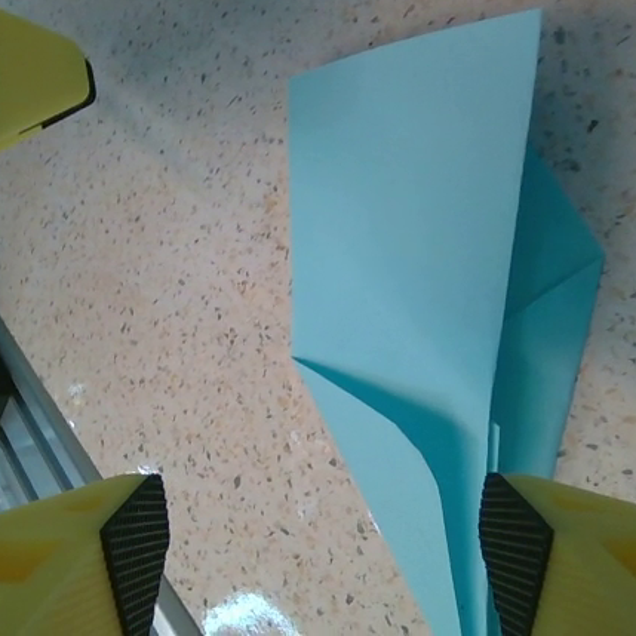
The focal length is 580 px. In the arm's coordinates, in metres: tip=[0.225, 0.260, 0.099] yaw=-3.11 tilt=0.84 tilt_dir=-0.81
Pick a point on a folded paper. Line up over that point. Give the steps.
Folded paper: at (417, 251)
Going straight down, the gripper lands at: (489, 446)
Gap right in the picture ≈ -0.016 m
Gap up in the picture ≈ 0.054 m
Picture right, in the arm's axes = (cos(yaw), sin(yaw)) = (cos(-3.11), sin(-3.11)) = (-1.000, -0.032)
Picture up, in the arm's axes = (-sin(yaw), cos(yaw)) = (0.032, -1.000)
Move = gap right * picture right + gap up * picture up = -0.016 * (-1.000, -0.032) + 0.054 * (0.032, -1.000) = (0.018, -0.053) m
Target = tip + move = (0.225, 0.260) + (0.018, -0.053) = (0.243, 0.207) m
Length of the move = sqrt(0.018^2 + (-0.053)^2) = 0.056 m
Lined up already (within 0.02 m)? 0.056 >= 0.02, so no
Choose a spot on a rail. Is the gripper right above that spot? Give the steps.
Rail: at (37, 395)
Going straight down, the gripper lands at: (489, 446)
Gap right in the picture ≈ -0.273 m
Gap up in the picture ≈ 0.006 m
Picture right, in the arm's axes = (cos(yaw), sin(yaw)) = (cos(-3.11), sin(-3.11)) = (-1.000, -0.032)
Picture up, in the arm's axes = (-sin(yaw), cos(yaw)) = (0.032, -1.000)
Move = gap right * picture right + gap up * picture up = -0.273 * (-1.000, -0.032) + 0.006 * (0.032, -1.000) = (0.273, 0.003) m
Target = tip + move = (0.225, 0.260) + (0.273, 0.003) = (0.498, 0.263) m
Length of the move = sqrt(0.273^2 + 0.003^2) = 0.273 m
Lined up (within 0.02 m)? 0.273 >= 0.02, so no
